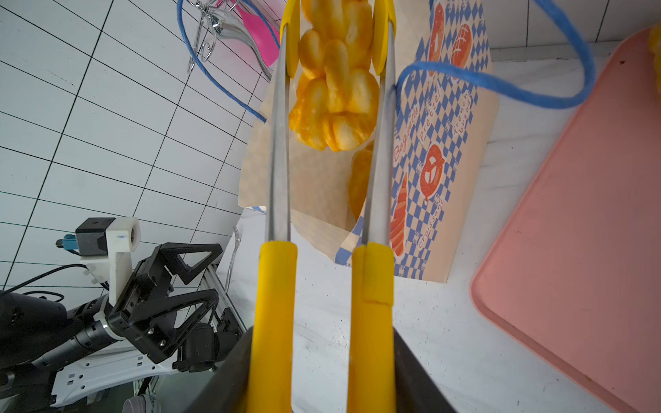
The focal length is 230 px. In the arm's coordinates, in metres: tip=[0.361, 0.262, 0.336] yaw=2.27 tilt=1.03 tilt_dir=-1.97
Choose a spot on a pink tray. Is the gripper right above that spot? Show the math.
Pink tray: pixel (565, 286)
Spot straight below the gripper: (457, 323)
Gap right in the image ≈ 0.121 m
Gap up in the image ≈ 0.040 m
Image right, in the arm's axes = (cos(yaw), sin(yaw)) = (cos(2.27), sin(2.27)) = (-0.644, 0.765)
Image up, in the arm's axes = (-sin(yaw), cos(yaw)) = (-0.765, -0.644)
Move = gap right × image right + gap up × image up = 0.121 × (-0.644, 0.765) + 0.040 × (-0.765, -0.644) = (-0.109, 0.067) m
New position = tip + move = (0.361, 0.262) + (-0.109, 0.067) = (0.252, 0.329) m
Length of the move = √((-0.109)² + 0.067²) = 0.128 m
Lined up (within 0.02 m)? 0.128 ≥ 0.02, so no
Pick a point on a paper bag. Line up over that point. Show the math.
Paper bag: pixel (444, 122)
Spot straight below the gripper: (457, 323)
Gap right in the image ≈ 0.051 m, after correcting for the viewing angle (in raw pixels, the point is left of the landing spot)
Gap up in the image ≈ 0.182 m
Image right, in the arm's axes = (cos(yaw), sin(yaw)) = (cos(2.27), sin(2.27)) = (-0.644, 0.765)
Image up, in the arm's axes = (-sin(yaw), cos(yaw)) = (-0.765, -0.644)
Move = gap right × image right + gap up × image up = 0.051 × (-0.644, 0.765) + 0.182 × (-0.765, -0.644) = (-0.172, -0.078) m
New position = tip + move = (0.361, 0.262) + (-0.172, -0.078) = (0.189, 0.184) m
Length of the move = √((-0.172)² + (-0.078)²) = 0.189 m
Already lined up (within 0.02 m)? 0.189 ≥ 0.02, so no
